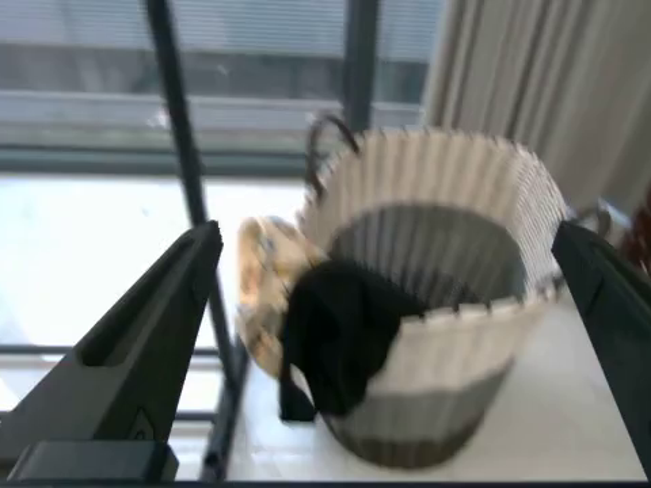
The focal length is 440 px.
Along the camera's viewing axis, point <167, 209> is 136 centimetres out.
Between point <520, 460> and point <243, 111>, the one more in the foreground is point <520, 460>.
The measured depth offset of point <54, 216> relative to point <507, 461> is 55 centimetres.
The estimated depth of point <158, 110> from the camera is 143 centimetres.
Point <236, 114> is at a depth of 143 centimetres.
